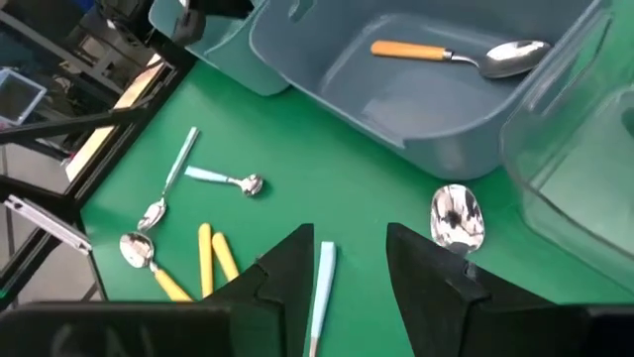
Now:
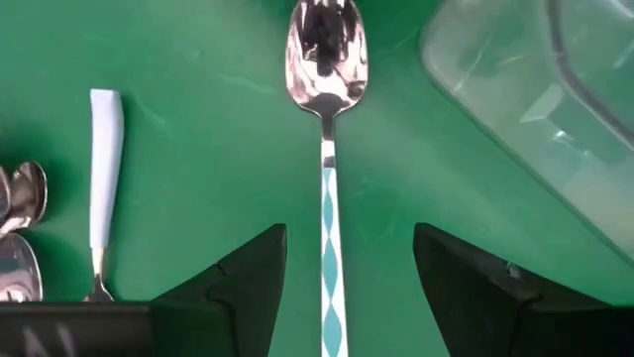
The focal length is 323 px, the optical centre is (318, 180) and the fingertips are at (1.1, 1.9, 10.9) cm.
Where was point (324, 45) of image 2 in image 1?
[452, 213]
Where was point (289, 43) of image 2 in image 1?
[432, 213]
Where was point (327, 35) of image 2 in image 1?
[454, 208]
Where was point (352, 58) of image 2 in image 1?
[472, 219]
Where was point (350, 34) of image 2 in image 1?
[469, 206]
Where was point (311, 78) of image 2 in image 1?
[447, 233]
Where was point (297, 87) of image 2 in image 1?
[439, 238]
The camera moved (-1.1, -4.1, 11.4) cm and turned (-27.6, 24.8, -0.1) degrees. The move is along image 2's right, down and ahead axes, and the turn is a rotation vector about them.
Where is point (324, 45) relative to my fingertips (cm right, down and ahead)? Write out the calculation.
Match in image 1: (452, 213)
Lens distortion: small, but the point shifts too little to triangulate reliably
Depth ≈ 15.0 cm
Right of the camera = (x - centre x) * depth / focal length = (324 - 318) * 15.0 / 323 = 0.3 cm
Down from the camera = (y - centre y) * depth / focal length = (45 - 180) * 15.0 / 323 = -6.3 cm
From the fingertips = (right, down, depth) - fingertips = (0.3, -6.3, 15.0) - (1.1, 1.9, 10.9) = (-0.8, -8.2, 4.1) cm
Is that point where the fingertips would close? no
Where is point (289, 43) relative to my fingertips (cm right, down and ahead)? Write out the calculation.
Match in image 1: (432, 213)
Lens distortion: small
Corrected for the turn = (432, 213) rotated by (27.6, -24.8, 0.1) degrees = (288, 51)
Disparity in y = 51 - 43 = 8 px, too small to triangulate
Depth ≈ 15.3 cm
Right of the camera = (x - centre x) * depth / focal length = (289 - 318) * 15.3 / 323 = -1.4 cm
Down from the camera = (y - centre y) * depth / focal length = (43 - 180) * 15.3 / 323 = -6.5 cm
From the fingertips = (right, down, depth) - fingertips = (-1.4, -6.5, 15.3) - (1.1, 1.9, 10.9) = (-2.5, -8.4, 4.4) cm
Is that point where the fingertips would close? no
